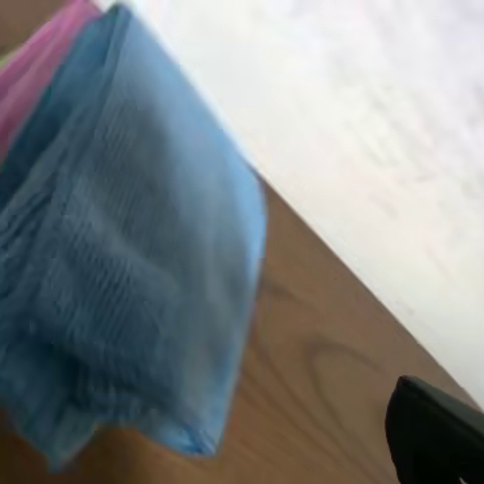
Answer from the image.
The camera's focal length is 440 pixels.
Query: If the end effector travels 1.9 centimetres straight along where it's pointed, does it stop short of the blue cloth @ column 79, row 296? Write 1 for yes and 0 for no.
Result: 1
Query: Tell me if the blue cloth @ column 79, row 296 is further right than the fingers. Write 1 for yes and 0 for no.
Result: 0
